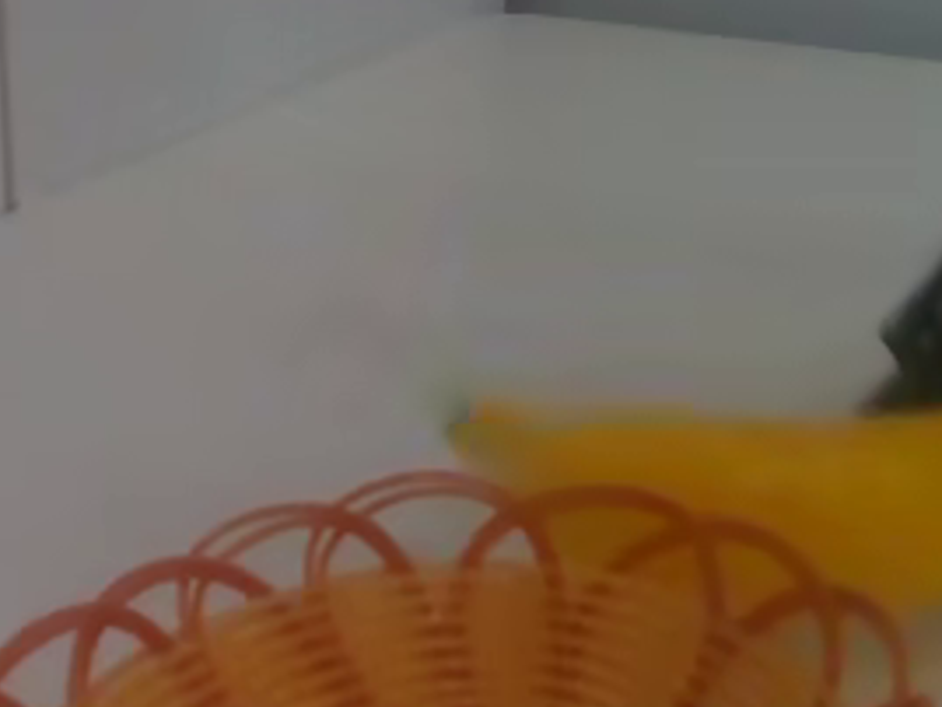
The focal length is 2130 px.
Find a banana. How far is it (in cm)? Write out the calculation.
Location: (894, 502)
Edges: (870, 421), (870, 596)
Size in the image = 596 - 421 = 175 px
Real size: about 3.6 cm
Depth = focal length * real size / size in the image = 2130 * 3.6 / 175 = 43.8 cm
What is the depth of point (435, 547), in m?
0.480
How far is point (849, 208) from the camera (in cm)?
71.5
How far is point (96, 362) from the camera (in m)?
0.596
